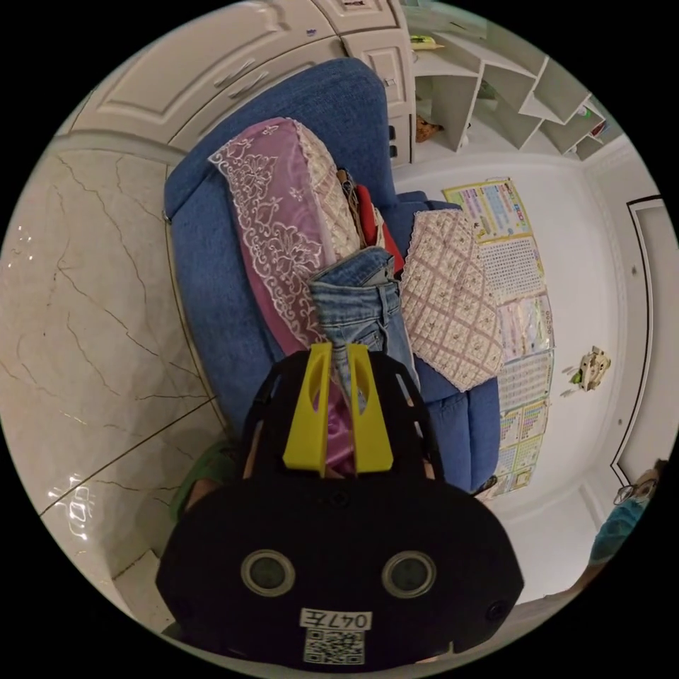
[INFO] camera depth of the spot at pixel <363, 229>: 53.4 centimetres
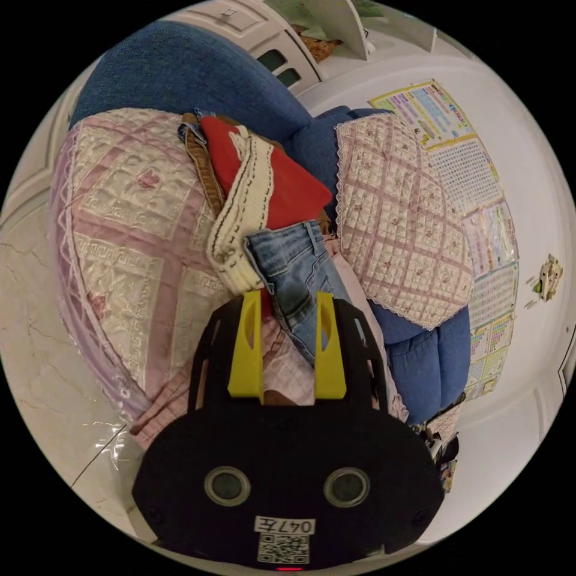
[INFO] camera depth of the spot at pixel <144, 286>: 14.1 centimetres
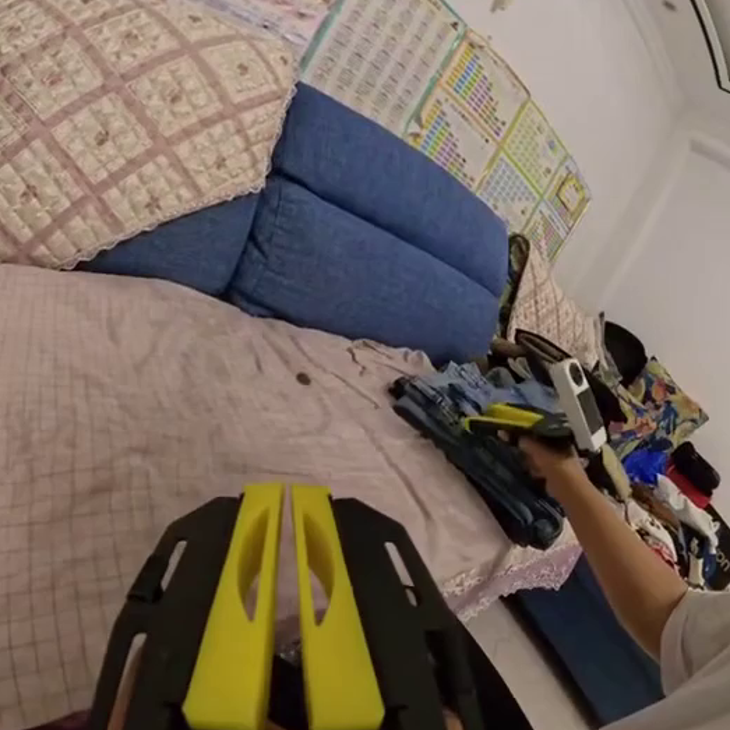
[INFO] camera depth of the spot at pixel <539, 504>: 75.9 centimetres
